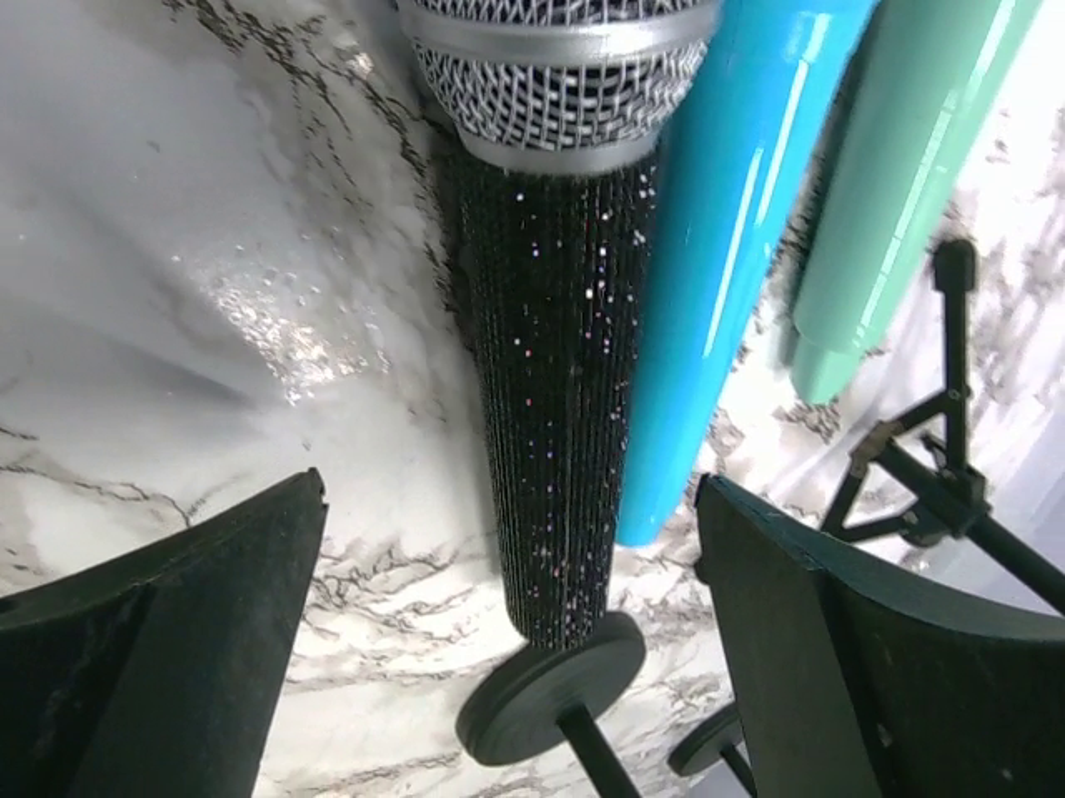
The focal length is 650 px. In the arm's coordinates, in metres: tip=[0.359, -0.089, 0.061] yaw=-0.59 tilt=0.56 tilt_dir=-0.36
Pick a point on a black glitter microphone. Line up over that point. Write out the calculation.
Black glitter microphone: pixel (549, 368)
Where the gripper would land: (429, 383)
Gap right in the image ≈ 0.014 m
Gap up in the image ≈ 0.026 m
Image right, in the arm's axes = (cos(yaw), sin(yaw)) = (cos(-0.59), sin(-0.59)) = (0.831, -0.556)
Image up, in the arm's axes = (-sin(yaw), cos(yaw)) = (0.556, 0.831)
Move = gap right × image right + gap up × image up = 0.014 × (0.831, -0.556) + 0.026 × (0.556, 0.831) = (0.026, 0.014) m
Goal = tip + move = (0.359, -0.089) + (0.026, 0.014) = (0.385, -0.075) m
Length of the move = √(0.026² + 0.014²) = 0.030 m
Lined up before the move (within 0.02 m)? 0.030 ≥ 0.02, so no
